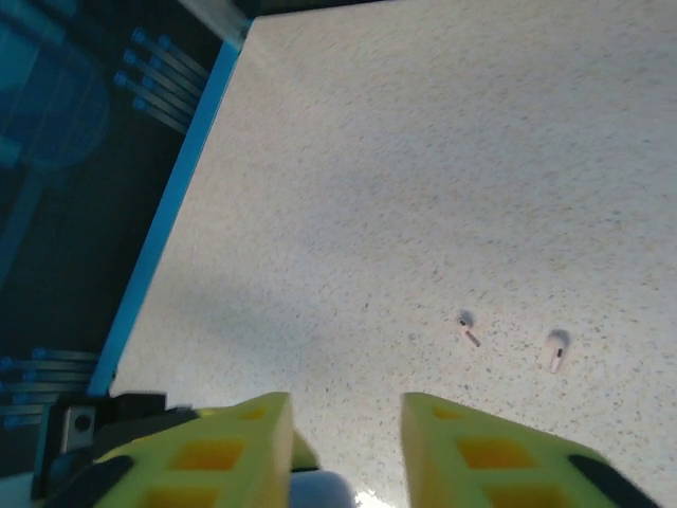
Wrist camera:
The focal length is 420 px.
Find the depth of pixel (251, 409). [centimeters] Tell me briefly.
From where the picture was taken, pixel (251, 409) is about 8.1cm away.
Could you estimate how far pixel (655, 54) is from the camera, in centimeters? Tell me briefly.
The camera sees pixel (655, 54) at a depth of 38.0cm.
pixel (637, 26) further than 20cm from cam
Yes
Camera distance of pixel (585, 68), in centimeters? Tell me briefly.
Measured from the camera, pixel (585, 68) is 40.9cm away.
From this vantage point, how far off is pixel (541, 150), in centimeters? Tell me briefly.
The estimated depth of pixel (541, 150) from the camera is 41.2cm.
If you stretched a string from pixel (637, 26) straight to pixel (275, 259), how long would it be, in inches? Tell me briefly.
The direct distance between pixel (637, 26) and pixel (275, 259) works out to 18.2in.
